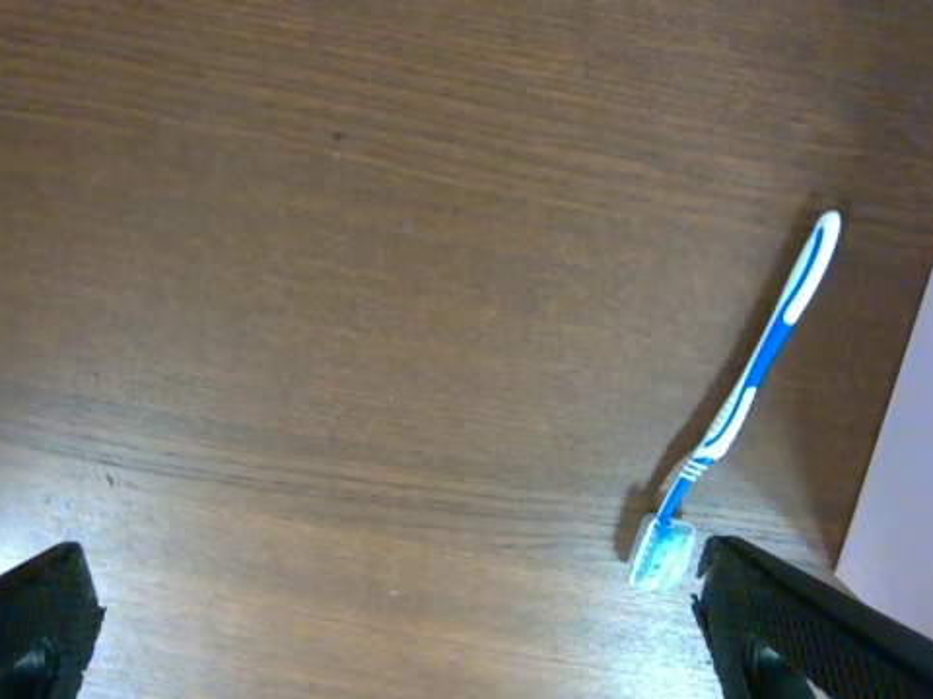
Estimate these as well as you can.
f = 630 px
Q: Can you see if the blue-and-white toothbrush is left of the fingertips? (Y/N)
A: N
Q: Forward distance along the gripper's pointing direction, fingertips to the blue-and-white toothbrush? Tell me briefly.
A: Still 16.1 cm.
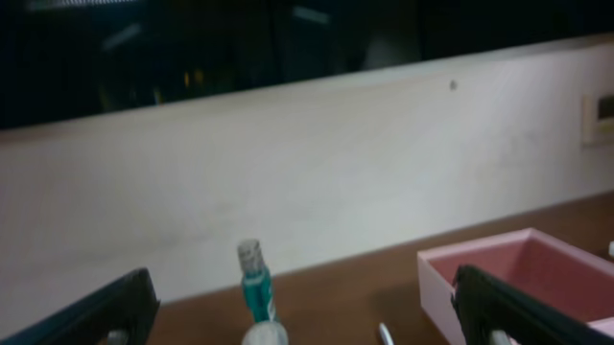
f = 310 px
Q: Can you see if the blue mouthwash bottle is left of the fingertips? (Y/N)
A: Y
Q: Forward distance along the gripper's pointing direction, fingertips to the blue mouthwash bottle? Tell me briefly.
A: Still 21.5 cm.
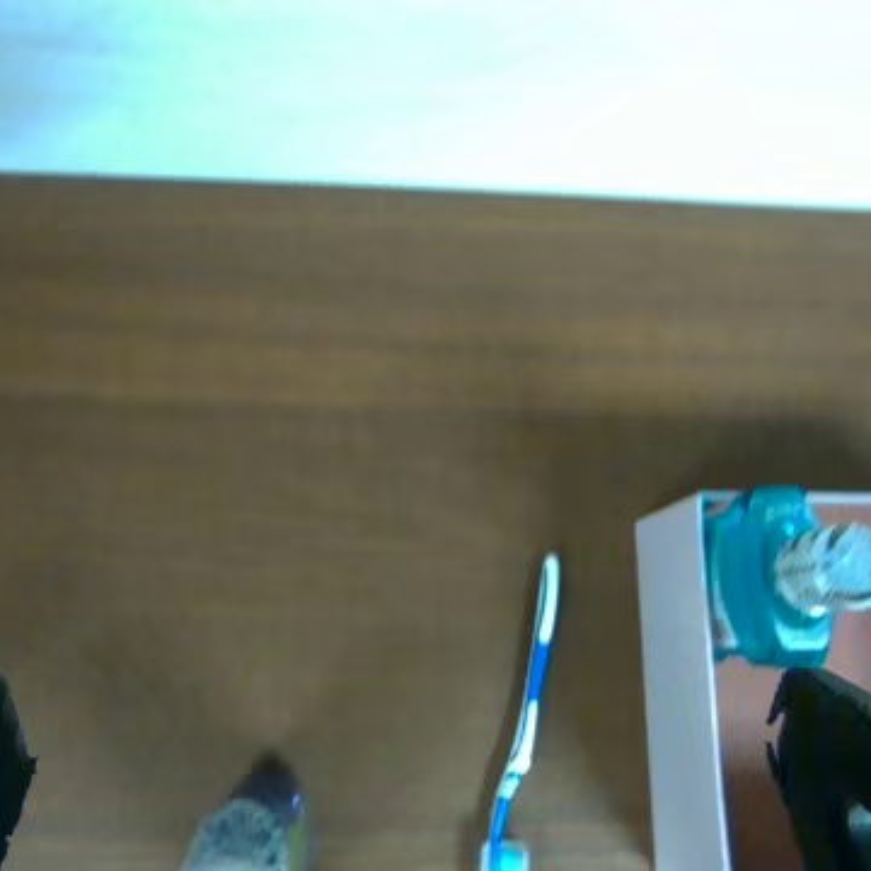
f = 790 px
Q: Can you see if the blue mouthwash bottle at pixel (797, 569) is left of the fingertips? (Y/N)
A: N
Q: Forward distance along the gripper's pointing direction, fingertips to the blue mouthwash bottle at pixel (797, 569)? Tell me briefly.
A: Still 18.0 cm.
